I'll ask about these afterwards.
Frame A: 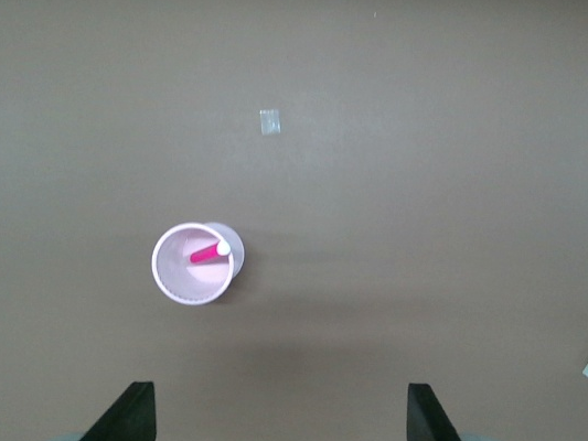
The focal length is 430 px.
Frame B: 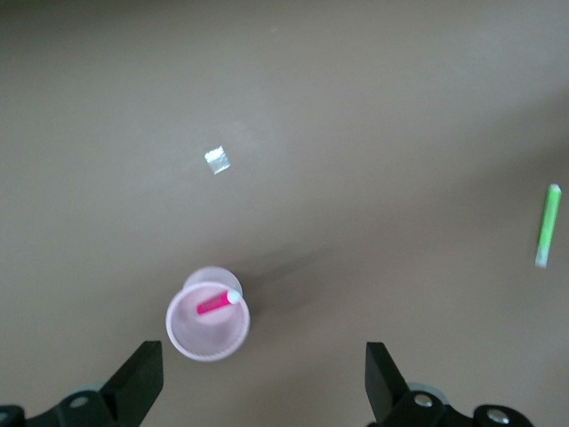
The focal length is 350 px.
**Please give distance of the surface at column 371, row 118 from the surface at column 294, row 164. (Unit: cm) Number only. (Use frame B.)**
12.9

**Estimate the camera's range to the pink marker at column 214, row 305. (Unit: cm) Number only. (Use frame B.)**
44.3

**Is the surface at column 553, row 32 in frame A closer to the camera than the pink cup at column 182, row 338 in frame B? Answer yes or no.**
No.

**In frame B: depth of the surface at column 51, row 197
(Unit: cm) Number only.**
43.3

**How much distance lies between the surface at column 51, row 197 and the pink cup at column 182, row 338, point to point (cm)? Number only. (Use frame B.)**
24.5

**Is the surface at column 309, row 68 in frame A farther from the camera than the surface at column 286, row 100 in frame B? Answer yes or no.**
Yes.

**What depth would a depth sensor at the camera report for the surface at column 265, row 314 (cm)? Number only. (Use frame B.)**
49.8

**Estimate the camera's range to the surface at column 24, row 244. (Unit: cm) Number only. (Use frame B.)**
43.3

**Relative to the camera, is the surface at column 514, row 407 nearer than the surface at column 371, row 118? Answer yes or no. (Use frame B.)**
No.

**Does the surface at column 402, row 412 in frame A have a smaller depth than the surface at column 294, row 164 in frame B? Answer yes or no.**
No.

